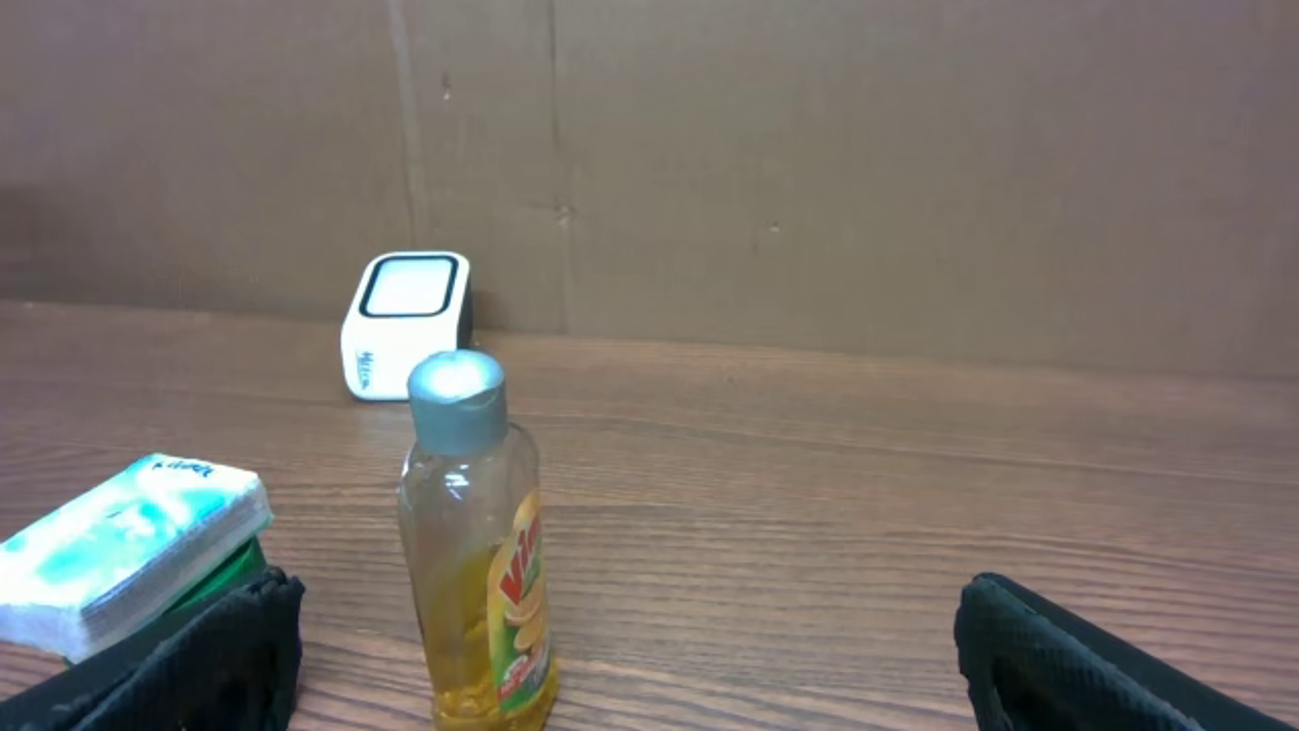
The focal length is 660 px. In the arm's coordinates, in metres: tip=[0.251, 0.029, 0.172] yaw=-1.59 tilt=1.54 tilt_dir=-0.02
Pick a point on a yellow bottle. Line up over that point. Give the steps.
Yellow bottle: pixel (467, 496)
Spot straight below the gripper: below the image
Gap right in the image ≈ -0.057 m
Gap up in the image ≈ 0.104 m
Image right, in the arm's axes = (cos(yaw), sin(yaw)) = (cos(-1.59), sin(-1.59)) = (-0.019, -1.000)
Image up, in the arm's axes = (-sin(yaw), cos(yaw)) = (1.000, -0.019)
Move = gap right * image right + gap up * image up = -0.057 * (-0.019, -1.000) + 0.104 * (1.000, -0.019) = (0.105, 0.055) m
Goal = tip + move = (0.251, 0.029) + (0.105, 0.055) = (0.356, 0.084) m
Distance to move = sqrt(0.105^2 + 0.055^2) = 0.119 m
Already lined up (within 0.02 m)? 0.119 >= 0.02, so no
